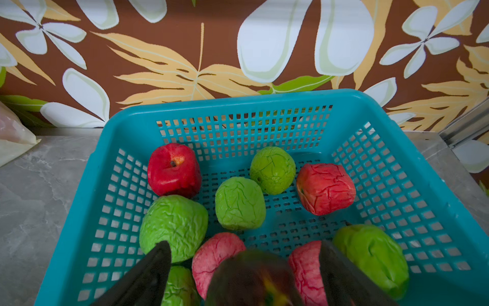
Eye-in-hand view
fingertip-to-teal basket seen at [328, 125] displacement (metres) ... right by 0.135 / up by 0.001 / forward by 0.203
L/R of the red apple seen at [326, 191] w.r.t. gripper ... right
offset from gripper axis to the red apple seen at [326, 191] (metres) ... right by 0.099 / down by 0.043
